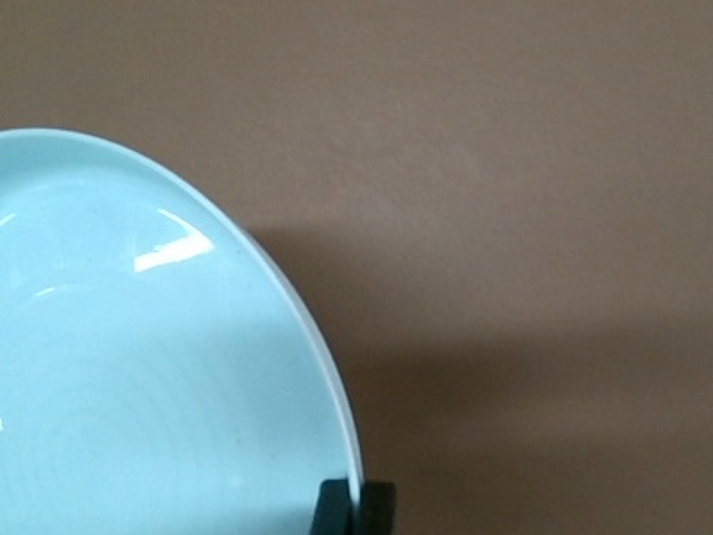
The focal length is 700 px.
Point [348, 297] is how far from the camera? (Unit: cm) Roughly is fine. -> about 32cm
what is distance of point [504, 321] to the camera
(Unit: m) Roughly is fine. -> about 0.31m
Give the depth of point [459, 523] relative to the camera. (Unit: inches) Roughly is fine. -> about 12in
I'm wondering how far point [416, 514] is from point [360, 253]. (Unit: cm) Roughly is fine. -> about 12cm
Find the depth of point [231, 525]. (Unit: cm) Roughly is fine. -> about 19cm
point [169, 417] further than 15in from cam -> nope
